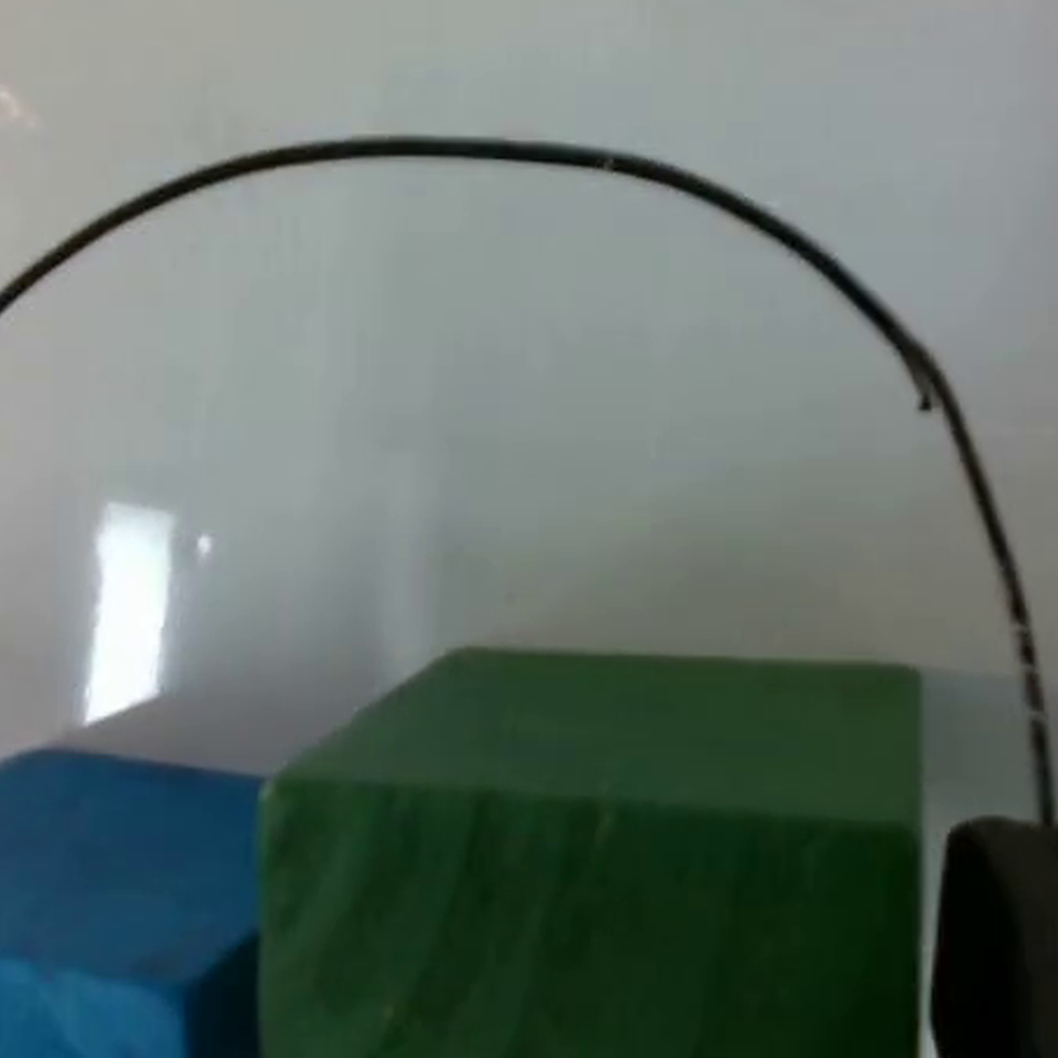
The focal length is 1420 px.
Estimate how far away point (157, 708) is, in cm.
17.3
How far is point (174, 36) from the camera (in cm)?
16.4
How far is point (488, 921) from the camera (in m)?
0.107
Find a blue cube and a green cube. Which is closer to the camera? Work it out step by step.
Blue cube: pixel (57, 907), depth ≈ 12.9 cm
Green cube: pixel (572, 857), depth ≈ 10.5 cm
Depths: 10.5 < 12.9
Closer to the camera: green cube
